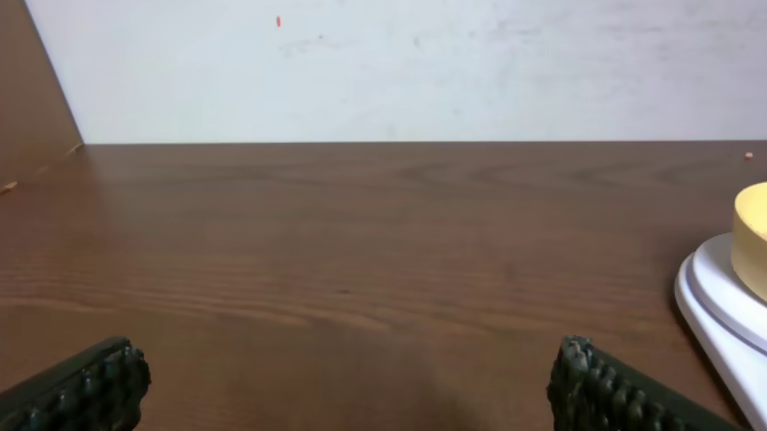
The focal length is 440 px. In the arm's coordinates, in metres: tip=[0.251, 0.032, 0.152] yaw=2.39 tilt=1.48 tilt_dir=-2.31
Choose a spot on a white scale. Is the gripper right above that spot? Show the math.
White scale: at (730, 318)
Spot straight below the gripper: below the image
Gap right in the image ≈ 0.222 m
Gap up in the image ≈ 0.127 m
Image right, in the arm's axes = (cos(yaw), sin(yaw)) = (cos(2.39), sin(2.39)) = (-0.731, 0.683)
Image up, in the arm's axes = (-sin(yaw), cos(yaw)) = (-0.683, -0.731)
Move = gap right * image right + gap up * image up = 0.222 * (-0.731, 0.683) + 0.127 * (-0.683, -0.731) = (-0.249, 0.059) m
Target = tip + move = (0.251, 0.032) + (-0.249, 0.059) = (0.002, 0.091) m
Distance to move = sqrt((-0.249)^2 + 0.059^2) = 0.256 m
Lined up (within 0.02 m)? 0.256 >= 0.02, so no
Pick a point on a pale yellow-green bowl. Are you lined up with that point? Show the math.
Pale yellow-green bowl: at (754, 230)
Spot straight below the gripper: below the image
Gap right in the image ≈ 0.229 m
Gap up in the image ≈ 0.146 m
Image right, in the arm's axes = (cos(yaw), sin(yaw)) = (cos(2.39), sin(2.39)) = (-0.731, 0.683)
Image up, in the arm's axes = (-sin(yaw), cos(yaw)) = (-0.683, -0.731)
Move = gap right * image right + gap up * image up = 0.229 * (-0.731, 0.683) + 0.146 * (-0.683, -0.731) = (-0.267, 0.050) m
Target = tip + move = (0.251, 0.032) + (-0.267, 0.050) = (-0.016, 0.082) m
Distance to move = sqrt((-0.267)^2 + 0.050^2) = 0.272 m
Lined up (within 0.02 m)? 0.272 >= 0.02, so no
